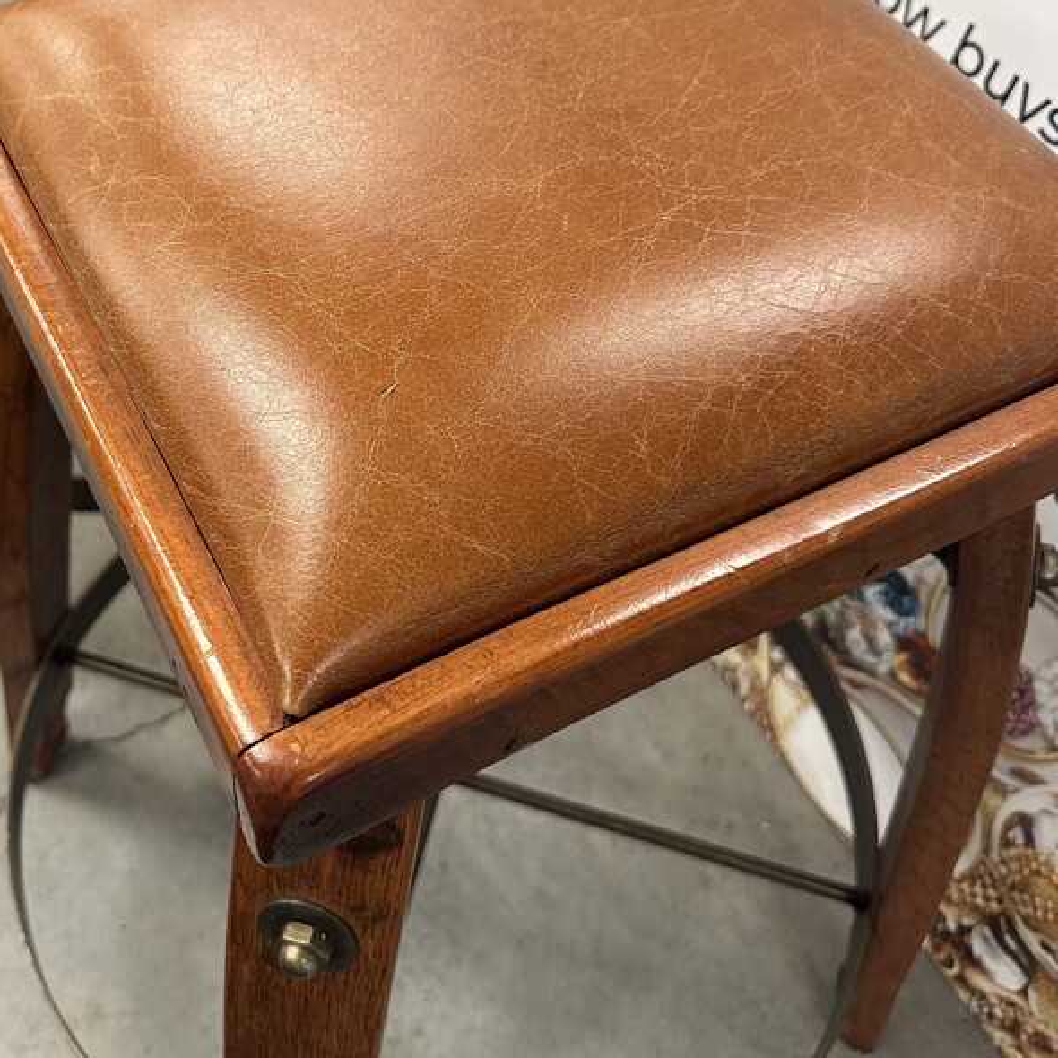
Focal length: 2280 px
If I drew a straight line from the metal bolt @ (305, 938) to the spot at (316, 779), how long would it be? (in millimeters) It's about 145 mm.
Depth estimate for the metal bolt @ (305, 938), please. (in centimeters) Close to 95.6 cm.
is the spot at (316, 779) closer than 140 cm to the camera yes
